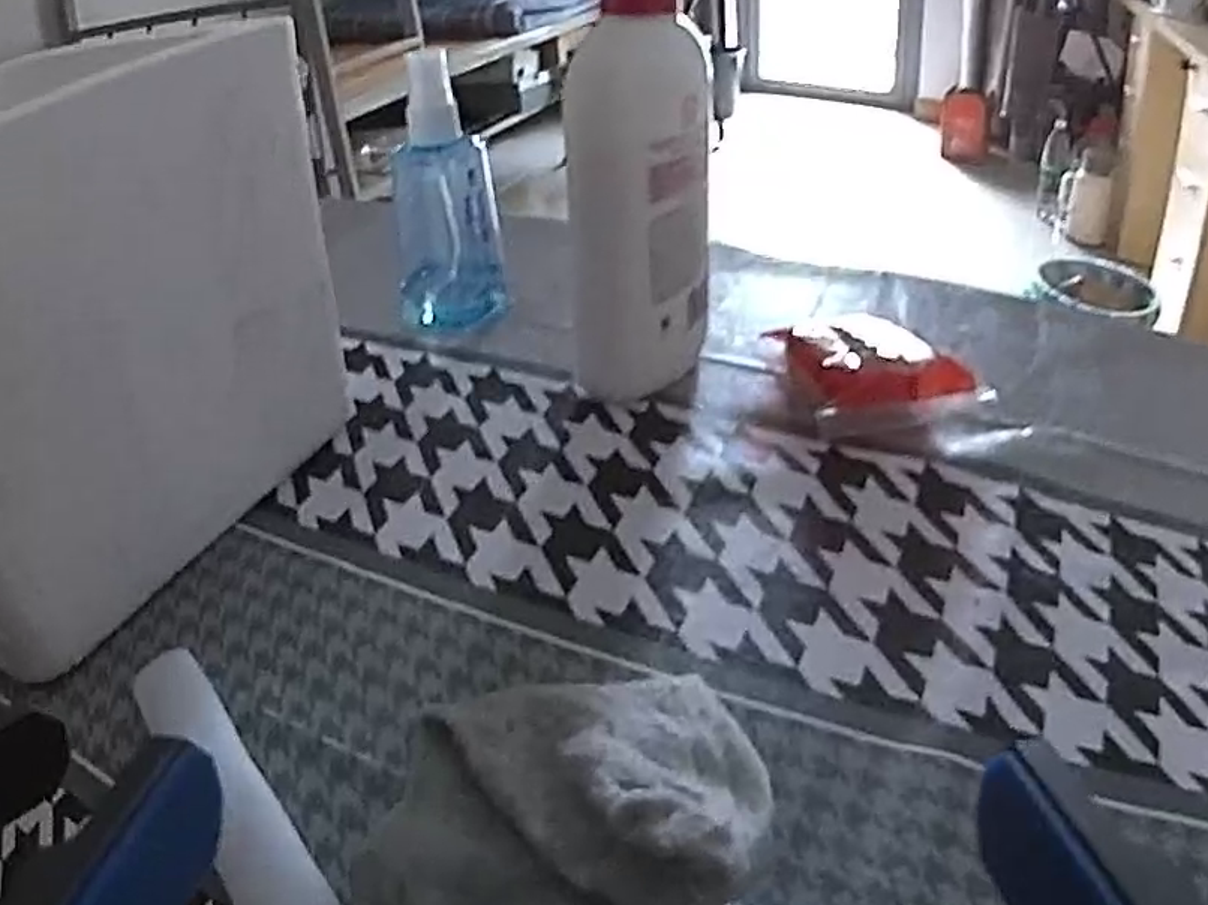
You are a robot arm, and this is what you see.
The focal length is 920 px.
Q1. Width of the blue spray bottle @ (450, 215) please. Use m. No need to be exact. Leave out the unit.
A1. 0.05

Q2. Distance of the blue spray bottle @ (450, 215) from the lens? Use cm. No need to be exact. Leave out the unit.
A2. 39

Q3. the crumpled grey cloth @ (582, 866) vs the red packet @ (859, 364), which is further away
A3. red packet

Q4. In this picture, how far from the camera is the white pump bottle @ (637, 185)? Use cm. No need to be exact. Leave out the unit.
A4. 31

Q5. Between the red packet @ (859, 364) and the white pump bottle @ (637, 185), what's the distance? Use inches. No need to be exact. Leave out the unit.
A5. 4

